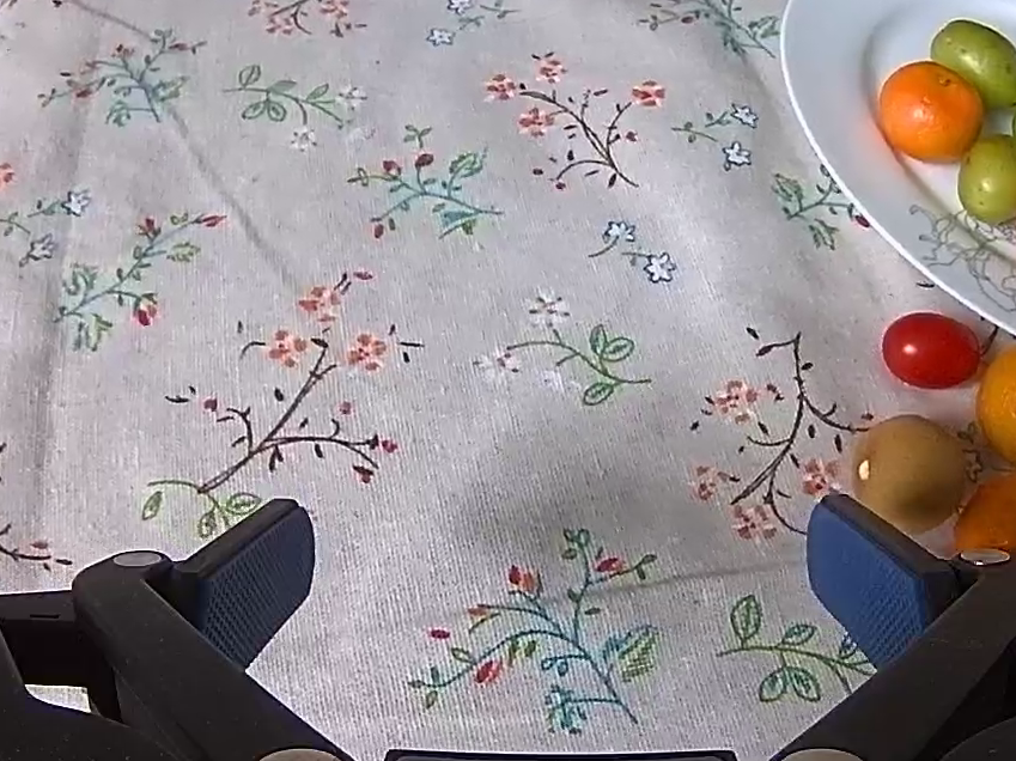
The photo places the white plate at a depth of 29.9 cm.
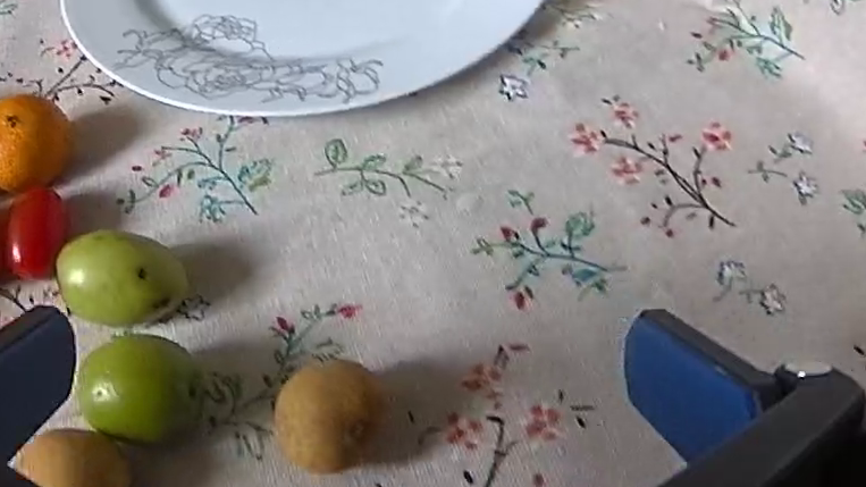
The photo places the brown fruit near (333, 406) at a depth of 19.0 cm.
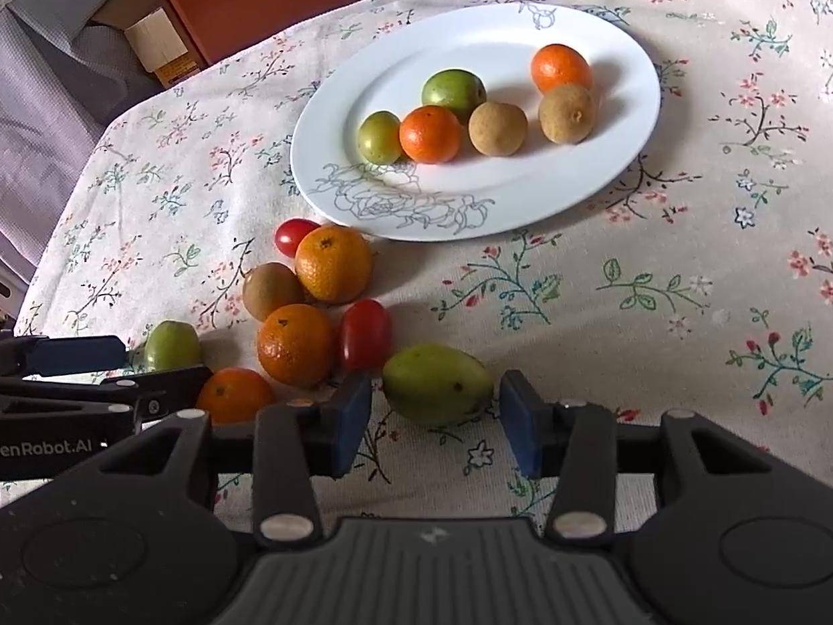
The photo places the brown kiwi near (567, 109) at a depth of 21.2 cm.
